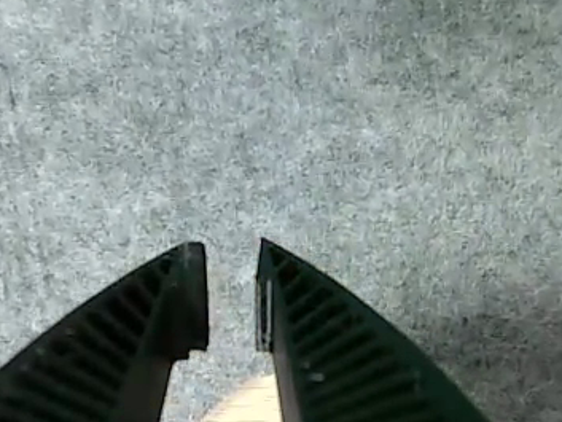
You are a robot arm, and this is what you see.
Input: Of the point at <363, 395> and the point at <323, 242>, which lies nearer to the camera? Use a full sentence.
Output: Weighing the point at <363, 395> against the point at <323, 242> for camera distance, the nearer is the point at <363, 395>.
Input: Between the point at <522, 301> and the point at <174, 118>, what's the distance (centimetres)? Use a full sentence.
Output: The 3D distance between the point at <522, 301> and the point at <174, 118> comes to 11.3 centimeters.
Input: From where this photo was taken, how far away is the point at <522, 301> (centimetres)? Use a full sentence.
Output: In this image, the depth of the point at <522, 301> is roughly 21.7 centimeters.
